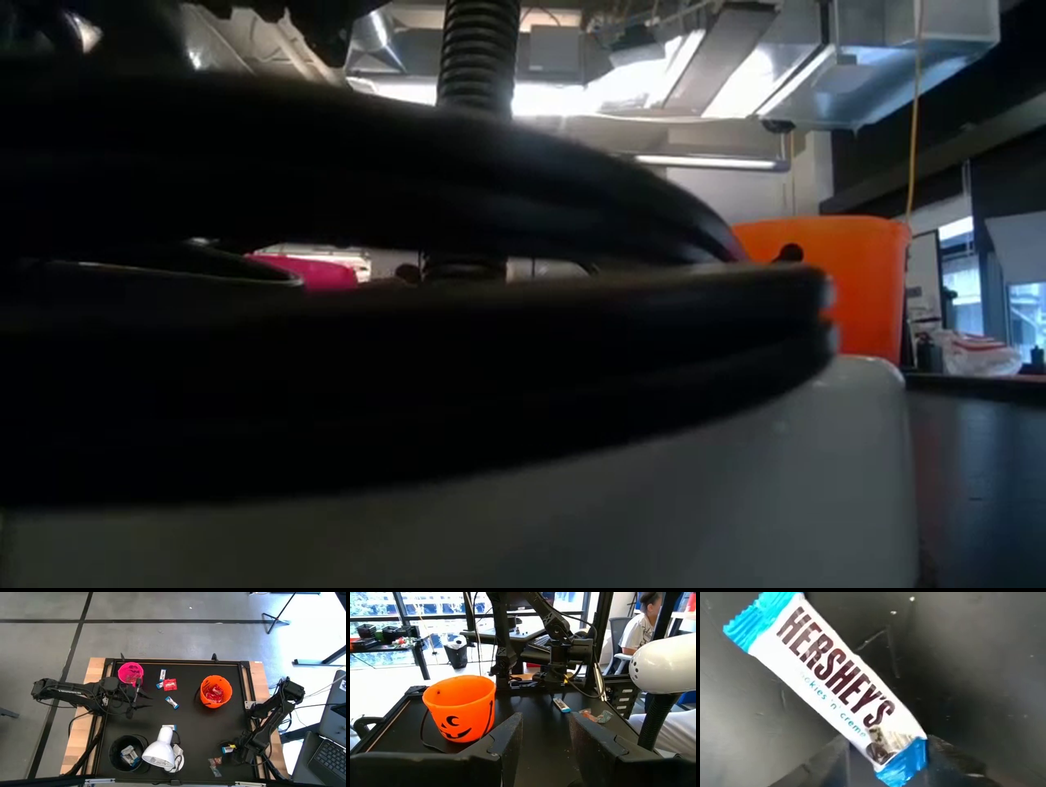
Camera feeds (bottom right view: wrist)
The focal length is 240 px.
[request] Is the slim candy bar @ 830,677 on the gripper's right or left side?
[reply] left
